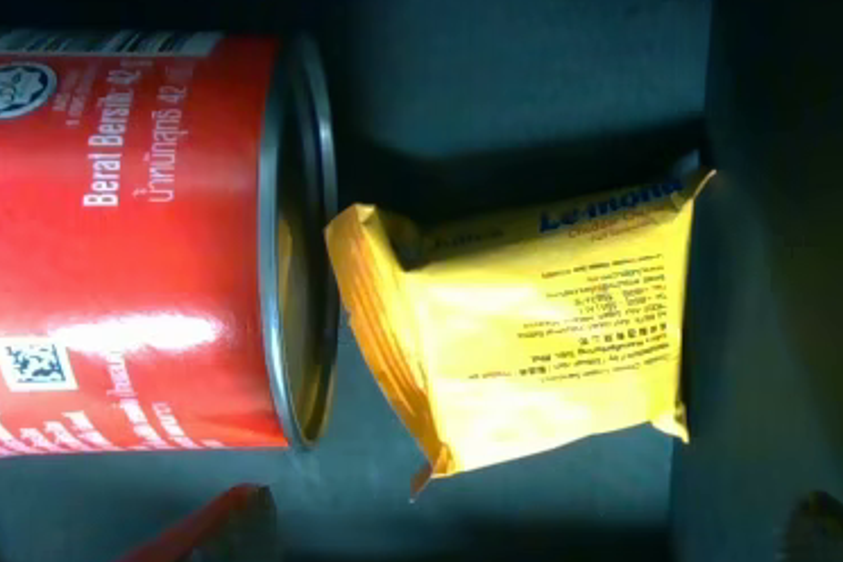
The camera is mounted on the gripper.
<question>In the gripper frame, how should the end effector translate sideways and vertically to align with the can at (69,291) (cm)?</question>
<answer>left by 5.4cm; up by 3.0cm</answer>
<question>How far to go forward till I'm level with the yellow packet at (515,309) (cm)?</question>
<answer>5.2cm</answer>
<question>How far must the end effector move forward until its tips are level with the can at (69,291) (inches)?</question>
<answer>0.3in</answer>
